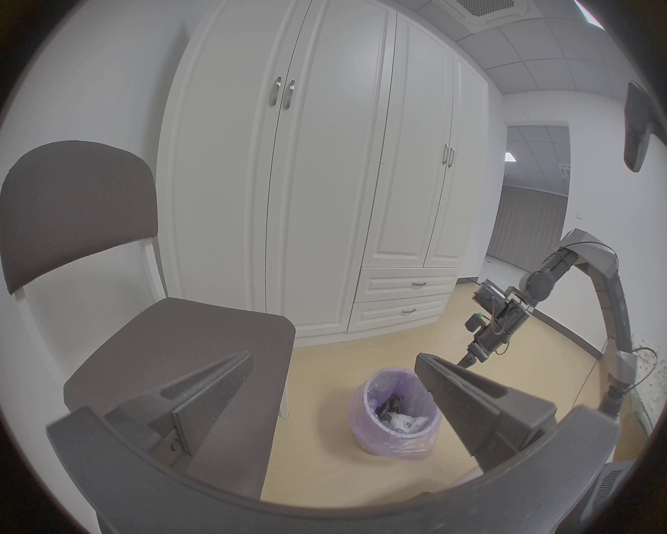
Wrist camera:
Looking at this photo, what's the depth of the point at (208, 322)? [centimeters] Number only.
32.2

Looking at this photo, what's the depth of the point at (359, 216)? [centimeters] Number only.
69.7

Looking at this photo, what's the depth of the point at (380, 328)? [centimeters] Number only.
100.7

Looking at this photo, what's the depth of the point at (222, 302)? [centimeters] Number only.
63.3

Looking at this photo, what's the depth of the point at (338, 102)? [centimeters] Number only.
50.0

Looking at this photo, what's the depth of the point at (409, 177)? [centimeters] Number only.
70.4

